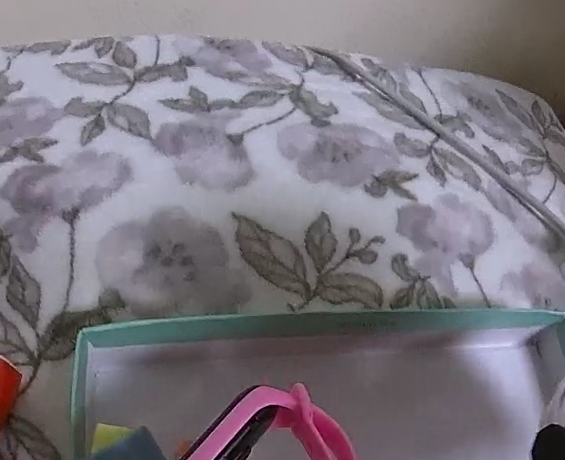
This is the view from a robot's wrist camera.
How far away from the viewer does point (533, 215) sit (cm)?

30.3 cm

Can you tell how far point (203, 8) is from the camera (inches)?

13.7 in

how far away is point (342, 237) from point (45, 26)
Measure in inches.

11.1 in

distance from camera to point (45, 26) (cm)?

32.5 cm

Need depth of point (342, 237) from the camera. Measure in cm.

25.0 cm

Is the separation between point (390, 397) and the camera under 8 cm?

nope

